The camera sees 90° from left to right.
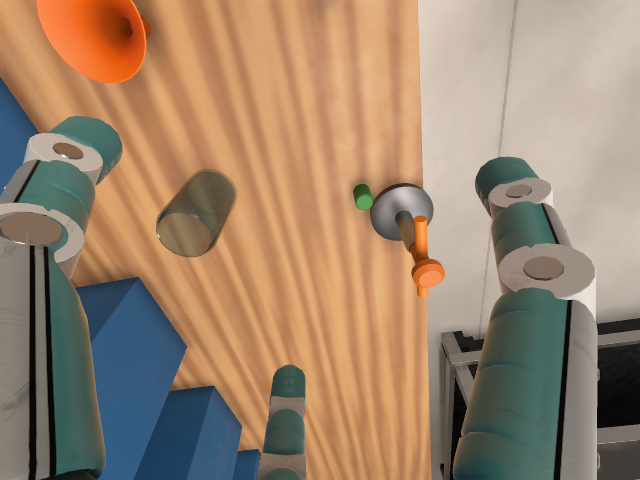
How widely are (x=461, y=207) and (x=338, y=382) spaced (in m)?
1.03

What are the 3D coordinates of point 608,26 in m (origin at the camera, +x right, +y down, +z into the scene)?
(0.989, -0.732, 1.089)

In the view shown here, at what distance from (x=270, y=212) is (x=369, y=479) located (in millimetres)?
1160

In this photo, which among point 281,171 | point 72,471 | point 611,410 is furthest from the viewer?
point 611,410

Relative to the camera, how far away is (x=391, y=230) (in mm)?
542

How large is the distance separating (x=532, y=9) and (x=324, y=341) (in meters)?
1.27

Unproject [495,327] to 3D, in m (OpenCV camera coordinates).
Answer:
(0.036, 0.018, 0.065)

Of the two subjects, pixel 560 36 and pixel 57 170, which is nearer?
pixel 57 170

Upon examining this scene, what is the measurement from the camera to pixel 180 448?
713mm

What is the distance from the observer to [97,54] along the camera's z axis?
347 mm

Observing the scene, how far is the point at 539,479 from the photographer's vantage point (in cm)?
4.3

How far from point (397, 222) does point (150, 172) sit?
0.40 m

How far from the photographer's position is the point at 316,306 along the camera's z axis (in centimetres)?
67.1

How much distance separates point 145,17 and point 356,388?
0.86 m

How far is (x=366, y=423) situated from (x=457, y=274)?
103.5 cm

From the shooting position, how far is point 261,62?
1.370 ft

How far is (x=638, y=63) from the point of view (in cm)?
115.2

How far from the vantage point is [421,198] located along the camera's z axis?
510 millimetres

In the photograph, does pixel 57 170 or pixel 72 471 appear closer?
pixel 72 471

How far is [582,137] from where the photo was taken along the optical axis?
1301 mm

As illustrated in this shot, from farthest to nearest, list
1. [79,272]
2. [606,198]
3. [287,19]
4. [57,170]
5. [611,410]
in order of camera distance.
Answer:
[611,410] → [606,198] → [79,272] → [287,19] → [57,170]

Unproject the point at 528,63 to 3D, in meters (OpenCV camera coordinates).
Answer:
(0.755, -0.639, 1.150)
